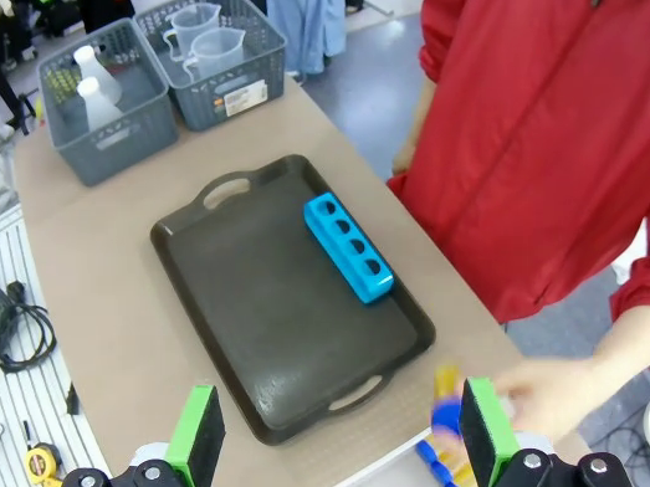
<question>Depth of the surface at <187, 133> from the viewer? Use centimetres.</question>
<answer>81.3 centimeters.</answer>
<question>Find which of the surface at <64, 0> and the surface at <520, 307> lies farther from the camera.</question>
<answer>The surface at <64, 0> is further.</answer>
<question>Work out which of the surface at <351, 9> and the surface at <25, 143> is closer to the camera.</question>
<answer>Closer: the surface at <25, 143></answer>
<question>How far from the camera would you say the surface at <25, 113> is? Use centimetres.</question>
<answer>Estimated at 196.5 centimeters.</answer>
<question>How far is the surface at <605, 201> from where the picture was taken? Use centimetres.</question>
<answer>47.3 centimeters, roughly.</answer>
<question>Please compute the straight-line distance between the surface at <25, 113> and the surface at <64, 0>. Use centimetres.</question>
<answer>I get 83.6 centimeters.</answer>
